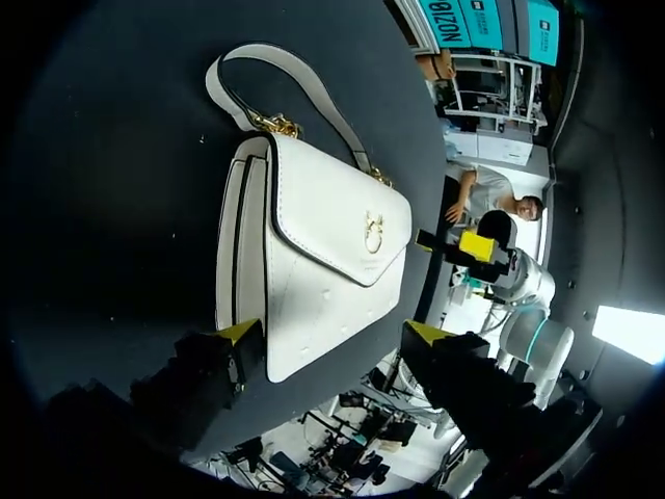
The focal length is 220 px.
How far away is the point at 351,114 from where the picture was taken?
201 millimetres

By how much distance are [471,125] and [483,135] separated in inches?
13.59

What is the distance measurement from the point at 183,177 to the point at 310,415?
2.364 meters

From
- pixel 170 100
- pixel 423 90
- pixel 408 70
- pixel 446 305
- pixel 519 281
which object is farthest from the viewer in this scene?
pixel 446 305

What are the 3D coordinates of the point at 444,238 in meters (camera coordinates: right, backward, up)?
(0.542, -0.970, 0.041)

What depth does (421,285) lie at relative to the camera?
0.638 metres

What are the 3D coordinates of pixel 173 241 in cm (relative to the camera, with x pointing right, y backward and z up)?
(-9.0, -10.1, 0.3)

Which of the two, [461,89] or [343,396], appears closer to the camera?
[343,396]

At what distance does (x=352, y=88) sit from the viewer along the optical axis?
0.192 metres

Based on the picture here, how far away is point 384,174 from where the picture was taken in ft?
0.942

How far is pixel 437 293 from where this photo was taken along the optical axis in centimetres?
109.5

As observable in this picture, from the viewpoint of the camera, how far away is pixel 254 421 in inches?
6.90

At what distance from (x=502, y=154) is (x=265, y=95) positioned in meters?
4.992

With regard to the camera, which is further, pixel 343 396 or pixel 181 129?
pixel 343 396

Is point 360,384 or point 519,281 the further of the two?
point 360,384

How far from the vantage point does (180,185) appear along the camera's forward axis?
0.097 metres

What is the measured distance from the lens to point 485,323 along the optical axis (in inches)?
68.29

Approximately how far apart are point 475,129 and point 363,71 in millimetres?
3978

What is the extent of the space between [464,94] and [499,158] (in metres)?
1.991

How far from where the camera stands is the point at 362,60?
0.631 ft

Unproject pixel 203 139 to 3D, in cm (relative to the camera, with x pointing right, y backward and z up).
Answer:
(-7.4, -10.0, 6.2)

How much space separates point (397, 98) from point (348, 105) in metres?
0.152

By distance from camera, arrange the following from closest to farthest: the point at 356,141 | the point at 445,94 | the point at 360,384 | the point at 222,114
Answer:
1. the point at 222,114
2. the point at 356,141
3. the point at 360,384
4. the point at 445,94
